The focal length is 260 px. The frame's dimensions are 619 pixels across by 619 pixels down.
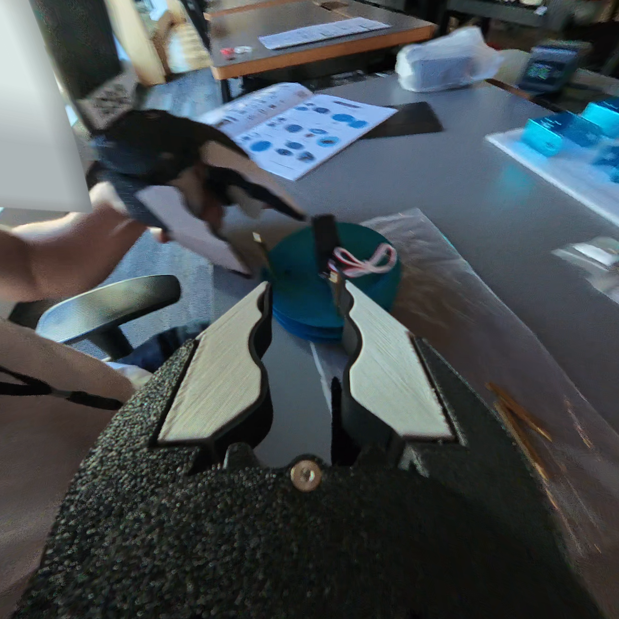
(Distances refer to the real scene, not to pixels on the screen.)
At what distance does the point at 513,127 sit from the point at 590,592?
55.0cm

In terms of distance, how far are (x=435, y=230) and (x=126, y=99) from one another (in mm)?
308

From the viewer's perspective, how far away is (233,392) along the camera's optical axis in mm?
73

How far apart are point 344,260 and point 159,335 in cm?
38.8

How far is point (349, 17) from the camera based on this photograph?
108.7 cm

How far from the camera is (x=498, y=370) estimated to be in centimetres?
20.1

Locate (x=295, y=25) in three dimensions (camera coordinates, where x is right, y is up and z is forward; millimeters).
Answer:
(-61, 1199, 1097)

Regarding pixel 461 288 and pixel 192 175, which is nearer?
pixel 192 175

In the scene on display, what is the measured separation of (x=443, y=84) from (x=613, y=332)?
0.566 m

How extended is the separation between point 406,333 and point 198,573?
0.082 metres

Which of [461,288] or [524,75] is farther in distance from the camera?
[524,75]

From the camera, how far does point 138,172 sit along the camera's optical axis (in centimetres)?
19.4

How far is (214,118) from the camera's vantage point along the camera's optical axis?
0.549 metres

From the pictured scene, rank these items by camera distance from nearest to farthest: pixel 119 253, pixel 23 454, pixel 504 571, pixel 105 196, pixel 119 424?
1. pixel 504 571
2. pixel 119 424
3. pixel 23 454
4. pixel 105 196
5. pixel 119 253

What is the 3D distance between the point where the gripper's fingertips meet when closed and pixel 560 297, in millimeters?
238

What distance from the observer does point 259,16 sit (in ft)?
4.477

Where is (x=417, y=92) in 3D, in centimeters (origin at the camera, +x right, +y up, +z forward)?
(22.4, 45.1, 54.0)

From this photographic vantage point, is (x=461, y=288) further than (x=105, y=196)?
No

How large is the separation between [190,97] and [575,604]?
14.098 ft

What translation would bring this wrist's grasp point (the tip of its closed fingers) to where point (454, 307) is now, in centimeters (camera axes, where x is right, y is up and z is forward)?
(13.3, -1.4, 8.5)

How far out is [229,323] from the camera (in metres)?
0.100

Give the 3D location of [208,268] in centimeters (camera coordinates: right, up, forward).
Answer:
(-54.2, 22.1, 139.3)

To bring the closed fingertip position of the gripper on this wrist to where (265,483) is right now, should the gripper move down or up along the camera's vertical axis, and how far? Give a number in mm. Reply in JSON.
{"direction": "down", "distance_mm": 49}

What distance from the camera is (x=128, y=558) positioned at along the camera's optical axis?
0.136 feet

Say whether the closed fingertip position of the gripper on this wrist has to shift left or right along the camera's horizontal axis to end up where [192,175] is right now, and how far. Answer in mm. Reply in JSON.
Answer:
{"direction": "left", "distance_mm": 97}

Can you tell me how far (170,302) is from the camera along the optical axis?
0.449 metres

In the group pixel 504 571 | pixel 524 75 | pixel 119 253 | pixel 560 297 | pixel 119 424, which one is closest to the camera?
pixel 504 571
